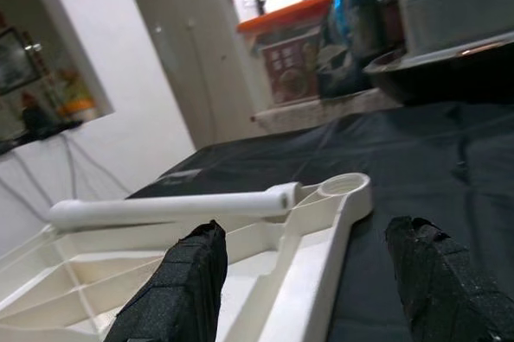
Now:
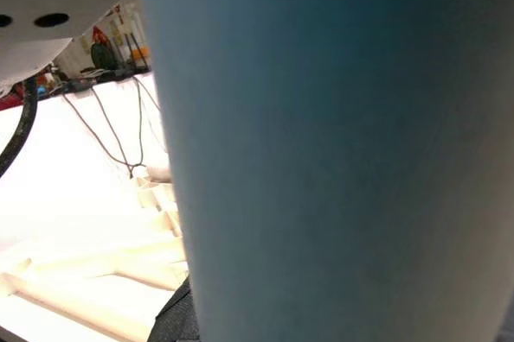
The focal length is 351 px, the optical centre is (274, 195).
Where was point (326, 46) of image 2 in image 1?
out of view
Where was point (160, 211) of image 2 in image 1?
[58, 264]
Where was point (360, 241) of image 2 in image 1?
out of view
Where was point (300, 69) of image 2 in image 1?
out of view
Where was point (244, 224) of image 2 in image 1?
out of view
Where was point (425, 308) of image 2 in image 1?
out of view
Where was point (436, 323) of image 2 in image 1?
out of view
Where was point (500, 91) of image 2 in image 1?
out of view
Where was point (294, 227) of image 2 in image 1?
out of view
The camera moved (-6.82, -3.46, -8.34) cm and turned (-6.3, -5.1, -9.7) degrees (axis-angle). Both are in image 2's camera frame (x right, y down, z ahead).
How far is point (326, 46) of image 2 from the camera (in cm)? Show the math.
Match in image 1: out of view, so can't triangulate
Depth ~ 4.4 cm
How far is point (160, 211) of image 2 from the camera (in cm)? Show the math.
Match in image 1: (58, 264)
Lens distortion: small
Corrected for the turn = (58, 264) rotated by (6.3, 5.1, 9.7) degrees = (96, 190)
Shift in x = 96 - 160 = -64 px
Pixels from centre = 96 - 274 = -178 px
Depth = (focal length * move right - pixels from centre * move ahead) / shift = (351 * (-6.82) - (-178) * (-8.34)) / (-64) = (-2393.82 - 1484.52) / (-64) = -3878.34 / (-64) = 60.6 cm
